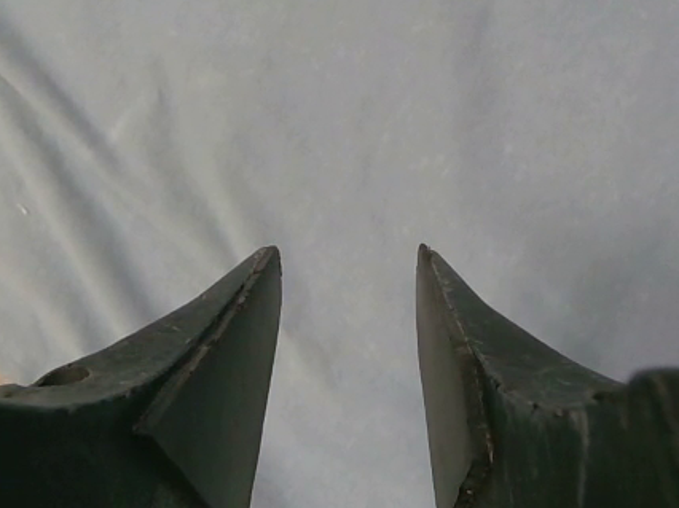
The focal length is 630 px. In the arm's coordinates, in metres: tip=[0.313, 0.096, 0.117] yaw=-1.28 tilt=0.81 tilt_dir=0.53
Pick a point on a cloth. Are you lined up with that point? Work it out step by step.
Cloth: pixel (544, 45)
Where the gripper would land if lowered straight down: (422, 207)
Error right in the image: about 0.046 m
Error up in the image: about 0.062 m
Image right, in the arm's axes = (cos(yaw), sin(yaw)) = (cos(-1.28), sin(-1.28)) = (0.287, -0.958)
Image up, in the arm's axes = (-sin(yaw), cos(yaw)) = (0.958, 0.287)
Move = error right * image right + error up * image up = 0.046 * (0.287, -0.958) + 0.062 * (0.958, 0.287) = (0.073, -0.026) m
New position = tip + move = (0.313, 0.096) + (0.073, -0.026) = (0.386, 0.070) m
Length of the move = sqrt(0.073^2 + (-0.026)^2) = 0.077 m
Lined up (within 0.02 m)? 0.077 >= 0.02, so no
